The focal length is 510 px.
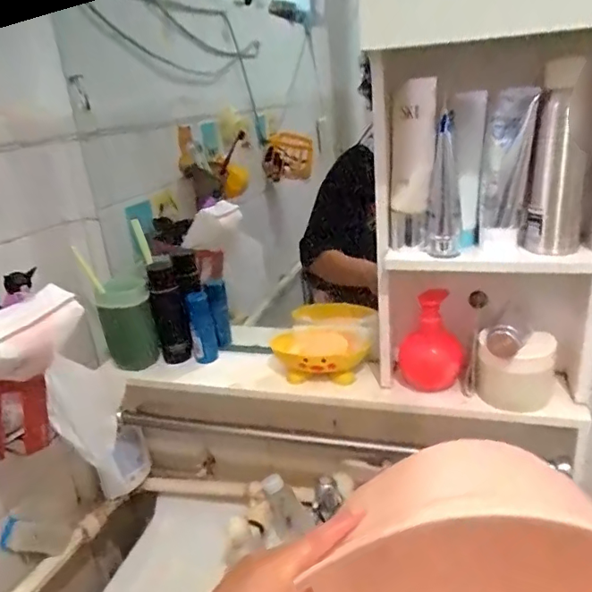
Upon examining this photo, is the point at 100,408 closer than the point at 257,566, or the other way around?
the point at 257,566

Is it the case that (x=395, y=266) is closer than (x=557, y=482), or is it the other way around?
(x=557, y=482)

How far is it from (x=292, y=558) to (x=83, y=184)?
66.9 cm

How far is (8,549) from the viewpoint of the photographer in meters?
0.651

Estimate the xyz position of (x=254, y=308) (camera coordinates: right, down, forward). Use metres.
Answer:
(-0.139, 0.040, 1.714)

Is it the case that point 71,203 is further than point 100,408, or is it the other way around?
point 71,203

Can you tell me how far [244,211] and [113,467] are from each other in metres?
1.030

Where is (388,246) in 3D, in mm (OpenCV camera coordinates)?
(101, -54, 560)

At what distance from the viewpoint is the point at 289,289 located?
1.656m

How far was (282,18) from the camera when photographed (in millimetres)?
2121

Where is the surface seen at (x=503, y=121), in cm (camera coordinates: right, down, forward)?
(19.9, -16.8, 49.2)

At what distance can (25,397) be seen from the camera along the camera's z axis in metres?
0.526

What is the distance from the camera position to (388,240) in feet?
1.824

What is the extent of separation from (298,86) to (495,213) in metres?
2.101

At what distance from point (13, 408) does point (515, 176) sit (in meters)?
0.559

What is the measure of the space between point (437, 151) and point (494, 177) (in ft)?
0.250

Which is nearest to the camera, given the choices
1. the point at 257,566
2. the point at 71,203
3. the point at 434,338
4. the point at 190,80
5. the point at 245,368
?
the point at 257,566

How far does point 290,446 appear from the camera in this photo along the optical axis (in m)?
0.833

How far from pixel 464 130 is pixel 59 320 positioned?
45.6cm

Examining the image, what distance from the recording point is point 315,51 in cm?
243.7

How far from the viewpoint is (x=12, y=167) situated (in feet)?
2.233

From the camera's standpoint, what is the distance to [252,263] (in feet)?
3.221

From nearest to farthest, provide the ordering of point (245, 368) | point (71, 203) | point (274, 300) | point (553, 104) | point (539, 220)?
point (553, 104)
point (539, 220)
point (245, 368)
point (71, 203)
point (274, 300)
